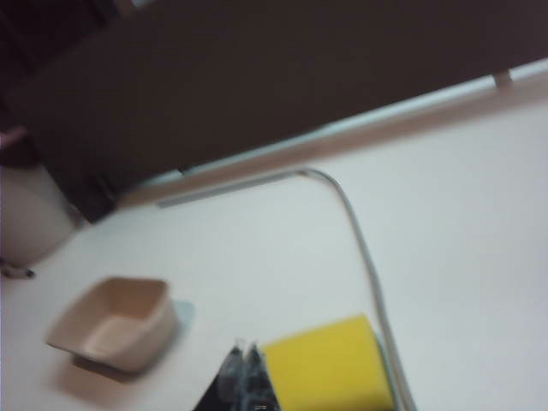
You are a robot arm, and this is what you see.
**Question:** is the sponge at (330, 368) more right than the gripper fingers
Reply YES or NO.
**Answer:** YES.

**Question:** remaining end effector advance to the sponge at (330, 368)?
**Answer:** ~120 mm.

